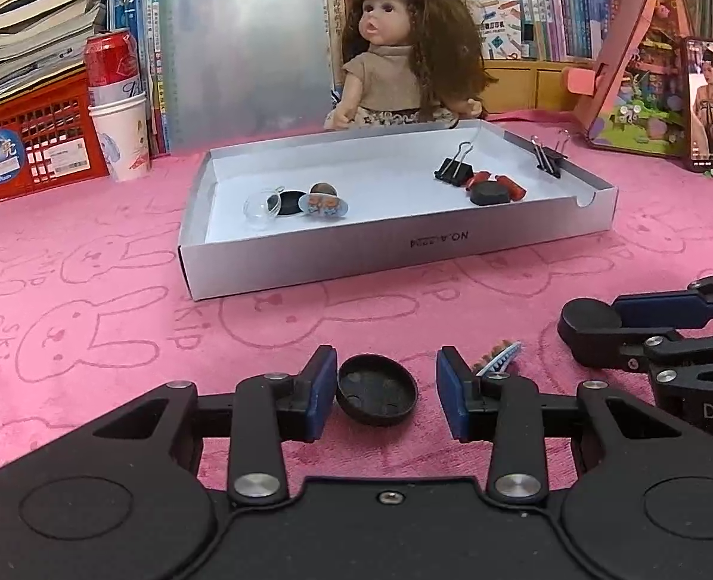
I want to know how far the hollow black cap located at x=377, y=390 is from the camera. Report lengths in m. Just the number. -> 0.172
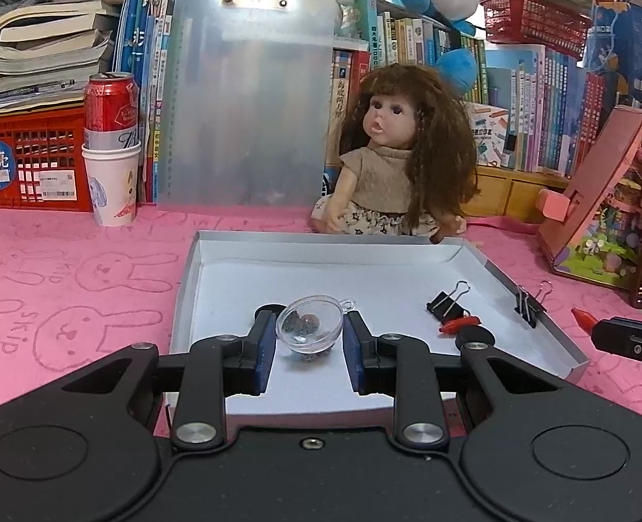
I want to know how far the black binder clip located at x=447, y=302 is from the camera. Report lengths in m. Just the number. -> 0.346
